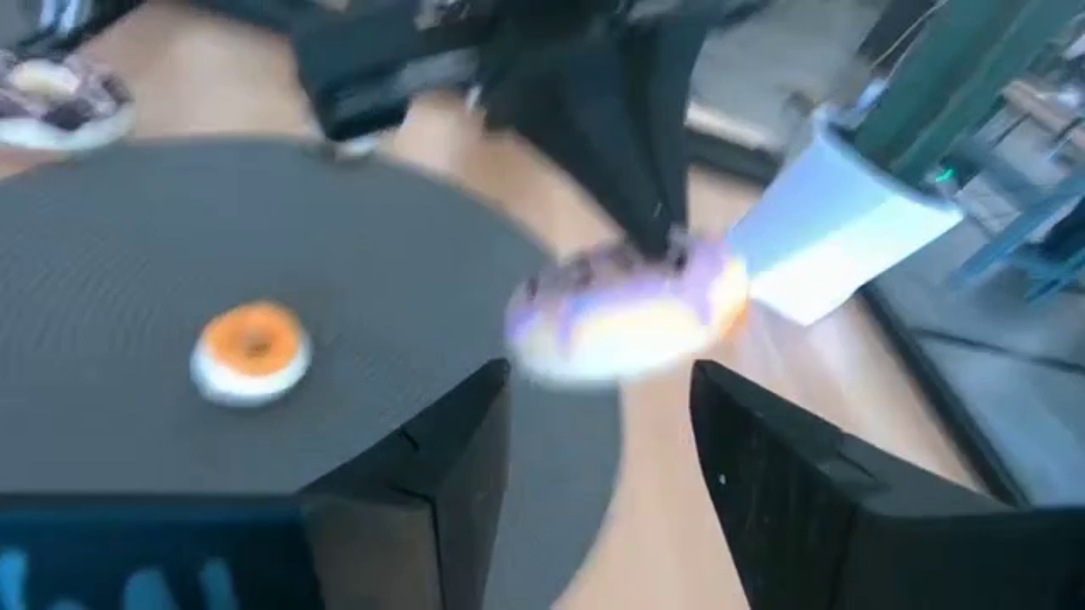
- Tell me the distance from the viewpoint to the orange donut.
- From the lens, the orange donut is about 257 mm away.
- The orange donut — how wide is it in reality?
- From the image, the width of the orange donut is estimated at 41 mm.
